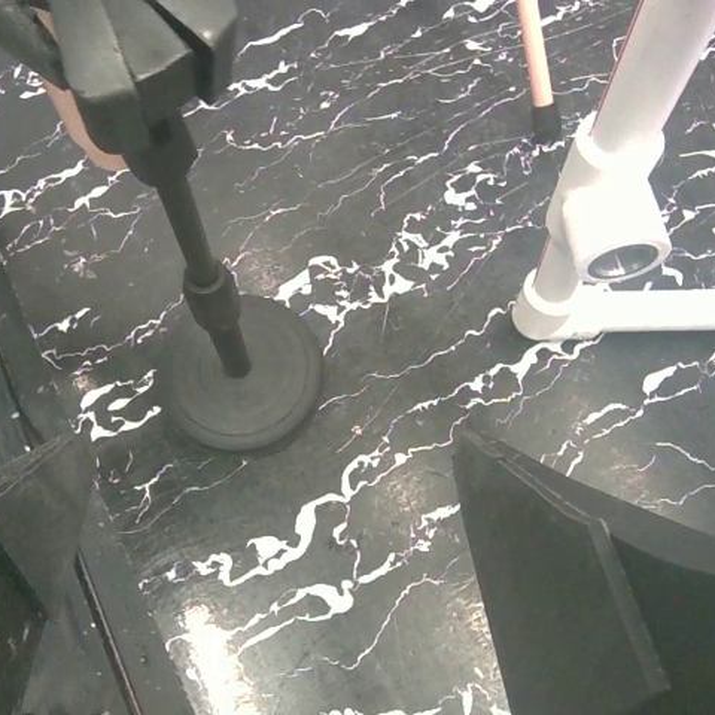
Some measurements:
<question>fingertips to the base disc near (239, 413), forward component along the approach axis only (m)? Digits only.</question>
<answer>0.158</answer>
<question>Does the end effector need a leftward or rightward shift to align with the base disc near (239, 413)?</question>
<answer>left</answer>
